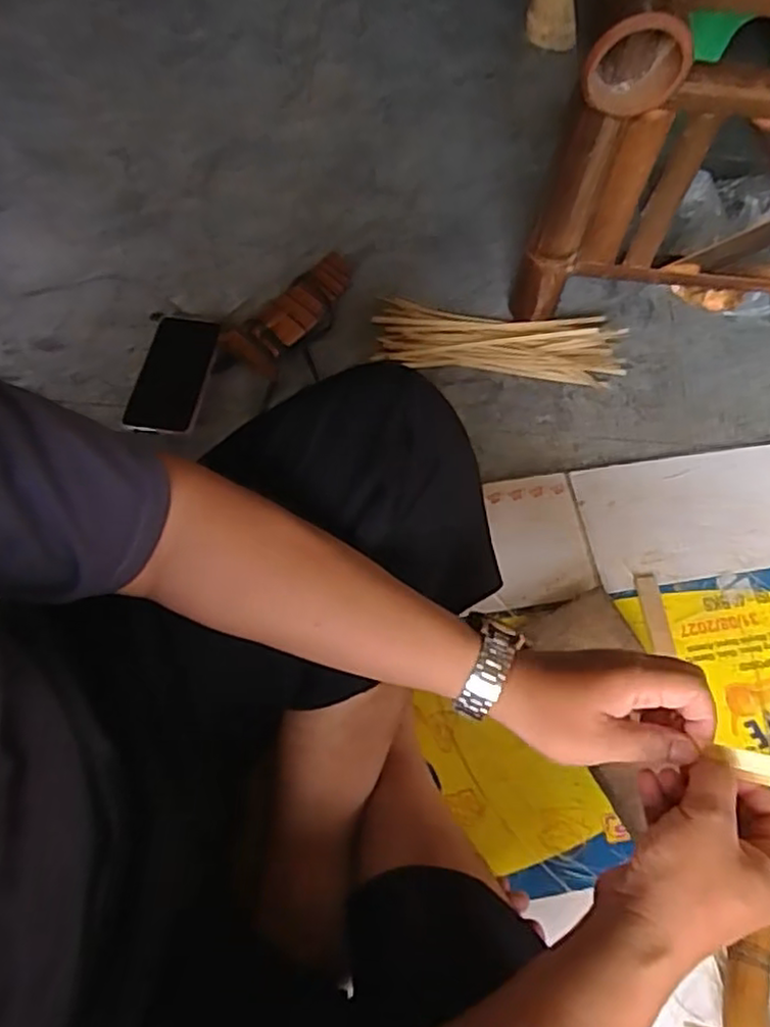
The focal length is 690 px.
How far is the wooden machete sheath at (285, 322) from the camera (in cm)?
83.9
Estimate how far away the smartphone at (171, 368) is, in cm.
81.6
